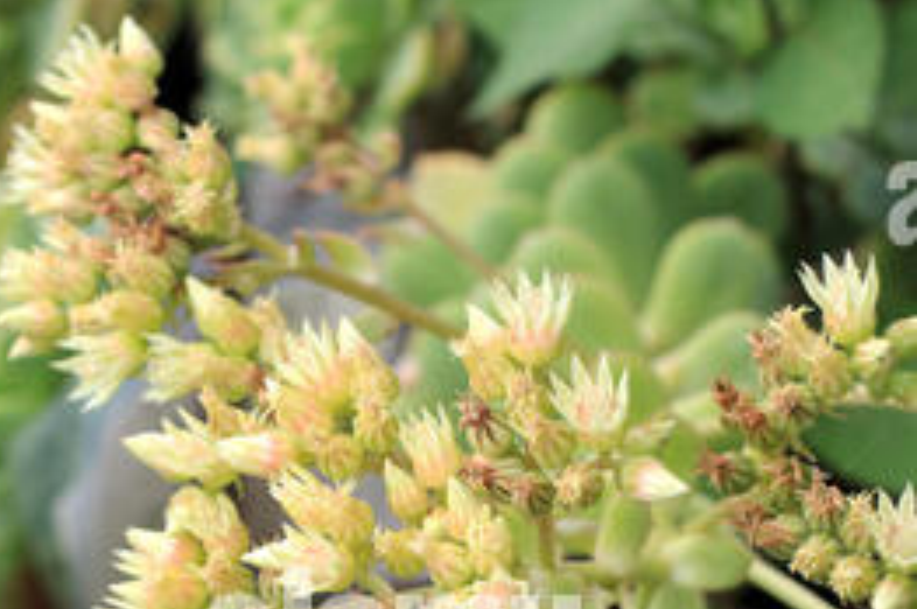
Question: What depth does the camera see the green stem at (344, 285) at in millimetres? Roughly is fine. Spell it out.
Answer: four hundred fifty-six millimetres

Question: How far does the fleshy green leaf at (565, 5) lie from the point of view of this shot in millimetres? Roughly is fine. Spell it out.
Answer: five hundred forty-five millimetres

Question: How far from the camera would you say the rosette of leaves at (607, 239) is in millimetres? Roughly is fine. Spell it out.
Answer: five hundred thirty-two millimetres

